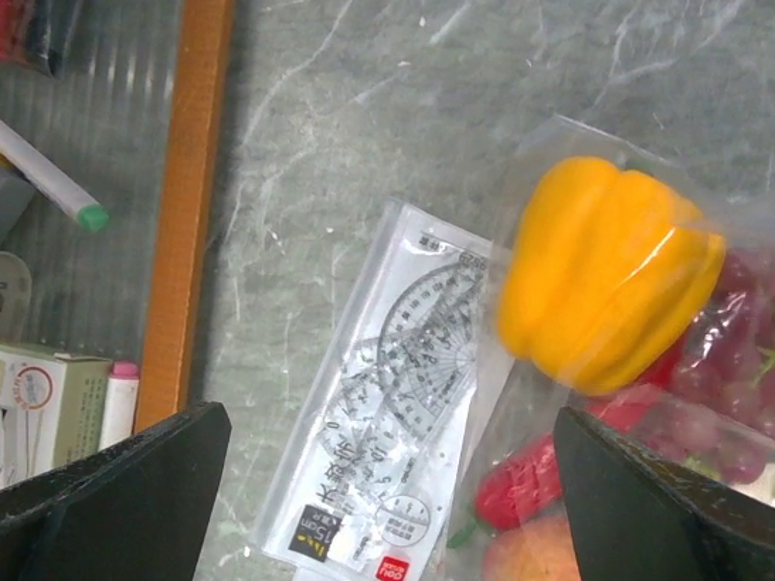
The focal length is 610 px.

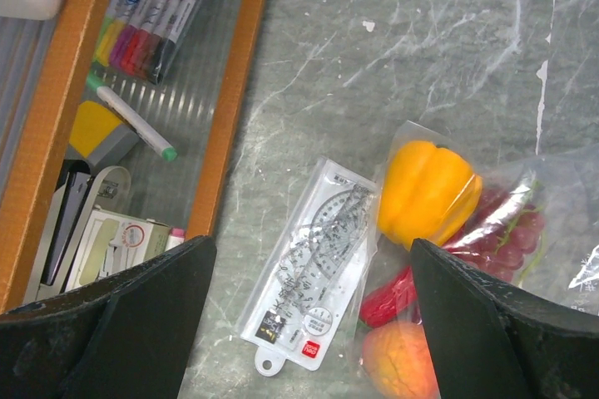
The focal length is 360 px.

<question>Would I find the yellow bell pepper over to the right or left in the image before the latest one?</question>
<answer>Right</answer>
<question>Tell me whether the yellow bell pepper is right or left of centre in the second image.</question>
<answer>Right</answer>
